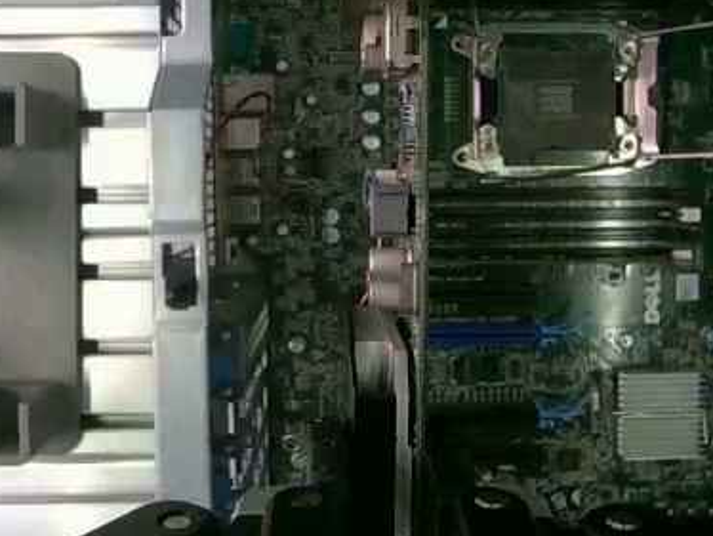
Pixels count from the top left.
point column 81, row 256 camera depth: 15.4 inches
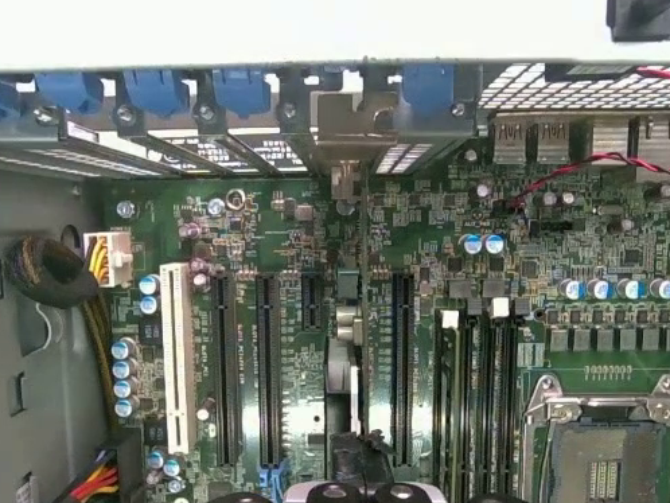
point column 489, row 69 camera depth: 5.4 inches
